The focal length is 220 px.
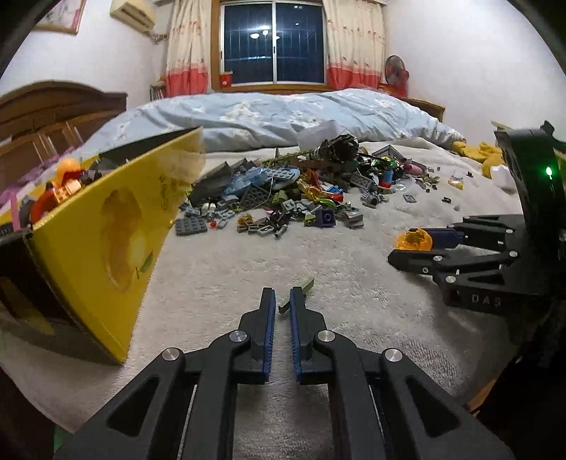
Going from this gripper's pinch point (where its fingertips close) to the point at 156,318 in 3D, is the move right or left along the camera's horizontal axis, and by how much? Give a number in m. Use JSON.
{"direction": "left", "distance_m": 0.085}

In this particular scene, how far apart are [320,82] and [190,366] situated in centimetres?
320.3

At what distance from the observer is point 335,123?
301 mm

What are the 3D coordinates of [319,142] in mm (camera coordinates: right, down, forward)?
(56, -150, 315)

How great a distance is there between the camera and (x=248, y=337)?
0.259 feet

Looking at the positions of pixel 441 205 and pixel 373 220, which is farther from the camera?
pixel 441 205

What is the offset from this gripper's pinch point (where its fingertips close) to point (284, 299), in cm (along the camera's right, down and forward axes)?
(0.1, 0.4, 0.2)

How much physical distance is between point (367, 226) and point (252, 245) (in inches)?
4.47

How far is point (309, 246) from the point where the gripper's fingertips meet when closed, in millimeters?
63

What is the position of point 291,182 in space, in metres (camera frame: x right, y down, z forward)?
(0.010, -0.069, 0.264)

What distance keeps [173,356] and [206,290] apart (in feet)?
0.269

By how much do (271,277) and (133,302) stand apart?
103mm

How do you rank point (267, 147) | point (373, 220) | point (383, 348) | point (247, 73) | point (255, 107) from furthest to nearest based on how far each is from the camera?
point (247, 73)
point (255, 107)
point (267, 147)
point (373, 220)
point (383, 348)

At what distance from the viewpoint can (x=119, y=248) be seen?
10.9 centimetres

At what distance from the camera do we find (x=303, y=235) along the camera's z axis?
19.6 cm

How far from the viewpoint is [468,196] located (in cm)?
27.8

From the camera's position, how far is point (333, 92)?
812 mm

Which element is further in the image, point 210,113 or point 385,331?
point 210,113

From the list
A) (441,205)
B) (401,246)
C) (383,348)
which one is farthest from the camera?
(441,205)

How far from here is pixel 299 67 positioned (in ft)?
7.346

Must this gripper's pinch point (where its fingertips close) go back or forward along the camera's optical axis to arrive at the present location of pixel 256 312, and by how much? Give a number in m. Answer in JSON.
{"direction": "back", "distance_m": 0.030}

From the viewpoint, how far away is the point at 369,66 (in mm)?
2094

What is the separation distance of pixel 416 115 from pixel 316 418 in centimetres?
104.6

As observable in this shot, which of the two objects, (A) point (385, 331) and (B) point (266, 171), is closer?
(A) point (385, 331)

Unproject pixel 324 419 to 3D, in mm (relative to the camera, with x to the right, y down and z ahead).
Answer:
(20, 87, 76)

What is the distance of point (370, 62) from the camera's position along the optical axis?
2.061 meters

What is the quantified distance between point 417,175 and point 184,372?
0.468m
